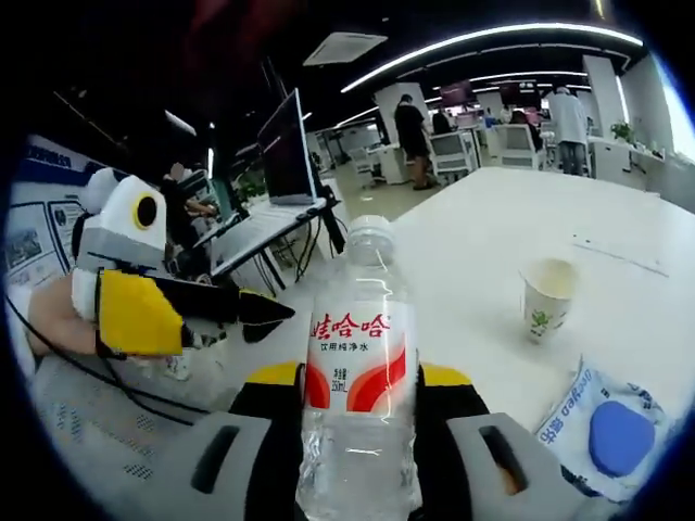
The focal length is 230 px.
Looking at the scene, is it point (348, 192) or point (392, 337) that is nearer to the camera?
point (392, 337)

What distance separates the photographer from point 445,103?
271.3 centimetres

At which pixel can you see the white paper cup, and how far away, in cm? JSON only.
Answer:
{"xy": [546, 295], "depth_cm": 16.2}

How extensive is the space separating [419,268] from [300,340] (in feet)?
0.801

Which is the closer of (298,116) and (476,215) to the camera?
(298,116)

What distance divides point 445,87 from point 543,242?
3583 millimetres

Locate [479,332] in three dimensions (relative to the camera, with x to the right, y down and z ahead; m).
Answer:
(0.154, 0.086, 0.249)

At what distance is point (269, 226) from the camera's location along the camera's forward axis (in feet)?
1.451

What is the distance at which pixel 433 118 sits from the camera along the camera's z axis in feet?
7.307

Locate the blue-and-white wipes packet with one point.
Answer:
(608, 429)

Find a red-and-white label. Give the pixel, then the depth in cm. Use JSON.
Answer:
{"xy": [355, 380], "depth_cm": 7.9}

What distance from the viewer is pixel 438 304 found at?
1.047 feet

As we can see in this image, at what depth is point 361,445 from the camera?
0.217 feet

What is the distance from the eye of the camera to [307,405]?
0.080 meters

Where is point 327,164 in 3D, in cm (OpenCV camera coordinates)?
(-71.0, -239.8, 509.7)

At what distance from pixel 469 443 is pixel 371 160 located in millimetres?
4865

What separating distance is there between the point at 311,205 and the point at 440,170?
2644mm

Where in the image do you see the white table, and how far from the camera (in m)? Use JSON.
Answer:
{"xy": [489, 244], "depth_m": 0.396}

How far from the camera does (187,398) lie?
0.271 m

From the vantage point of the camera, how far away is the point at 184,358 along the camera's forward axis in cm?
37.1

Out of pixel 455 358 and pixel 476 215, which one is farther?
pixel 476 215
